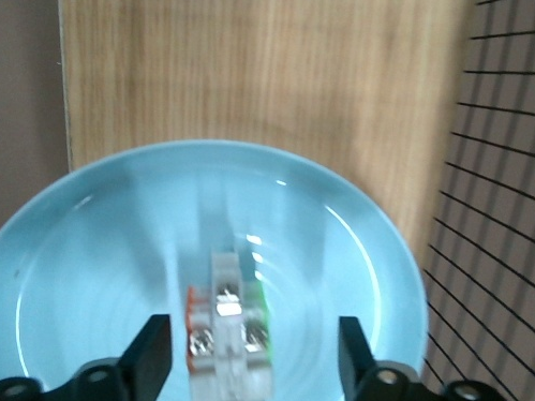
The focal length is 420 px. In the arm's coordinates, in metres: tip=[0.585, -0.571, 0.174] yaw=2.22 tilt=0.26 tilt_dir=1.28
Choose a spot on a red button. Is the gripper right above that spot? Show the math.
Red button: at (191, 313)
Spot straight below the gripper: (253, 349)
Gap right in the image ≈ -0.022 m
Gap up in the image ≈ 0.018 m
Image right, in the arm's axes = (cos(yaw), sin(yaw)) = (cos(2.22), sin(2.22)) = (-0.605, 0.797)
Image up, in the arm's axes = (-sin(yaw), cos(yaw)) = (-0.797, -0.605)
Move = gap right · image right + gap up · image up = -0.022 · (-0.605, 0.797) + 0.018 · (-0.797, -0.605) = (-0.001, -0.028) m
Goal = tip + move = (0.585, -0.571) + (-0.001, -0.028) = (0.584, -0.599) m
Length of the move = √((-0.001)² + (-0.028)²) = 0.028 m
Lined up (within 0.02 m)? 0.028 ≥ 0.02, so no
